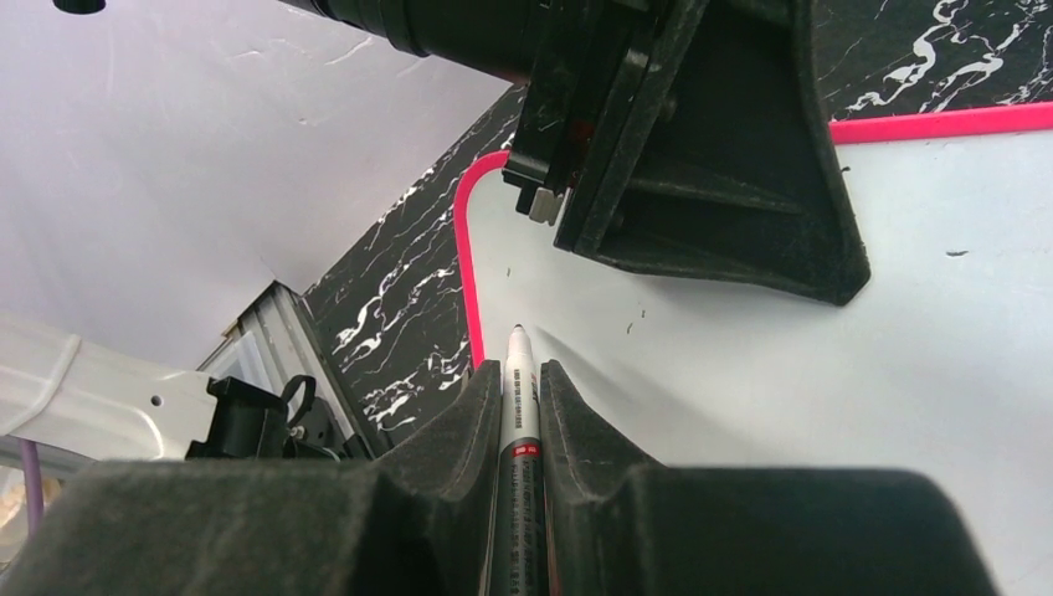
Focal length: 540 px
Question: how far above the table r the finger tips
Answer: roughly 23.2 centimetres

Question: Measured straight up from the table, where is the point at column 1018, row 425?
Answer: roughly 17.7 centimetres

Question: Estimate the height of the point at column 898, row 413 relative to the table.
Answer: roughly 17.7 centimetres

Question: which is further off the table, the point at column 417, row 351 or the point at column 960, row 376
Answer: the point at column 960, row 376

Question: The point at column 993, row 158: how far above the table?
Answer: roughly 22.2 centimetres

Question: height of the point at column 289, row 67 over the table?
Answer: roughly 17.1 centimetres

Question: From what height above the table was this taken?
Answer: roughly 34.7 centimetres

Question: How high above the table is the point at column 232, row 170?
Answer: roughly 13.8 centimetres

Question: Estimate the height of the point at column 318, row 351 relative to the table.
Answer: roughly 0.0 centimetres

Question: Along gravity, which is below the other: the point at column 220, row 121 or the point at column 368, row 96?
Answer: the point at column 368, row 96

